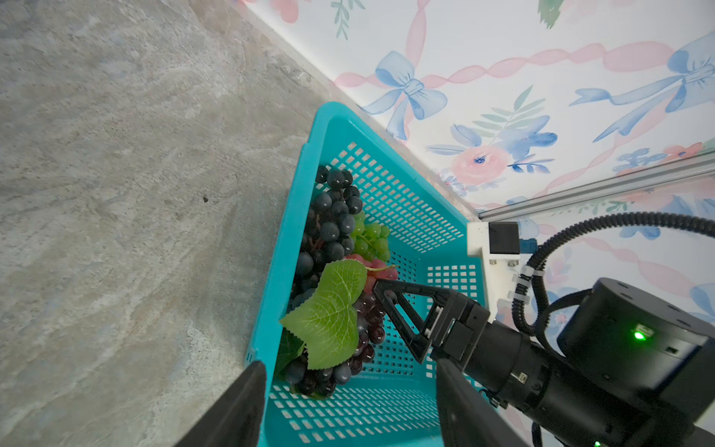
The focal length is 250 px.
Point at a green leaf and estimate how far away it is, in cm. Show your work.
Position in the image: (324, 322)
Edge pixels: (307, 348), (366, 277)
Size in pixels = √((366 - 307)² + (348 - 277)²) = 92 px
Physical size ≈ 6.6 cm
Depth = focal length · physical size / size in pixels = 250 · 6.6 / 92 = 17.9 cm
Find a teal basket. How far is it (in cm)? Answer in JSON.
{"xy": [381, 410], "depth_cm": 24.5}
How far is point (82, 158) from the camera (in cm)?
18.0
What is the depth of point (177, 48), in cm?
24.0
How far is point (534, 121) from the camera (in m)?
0.46
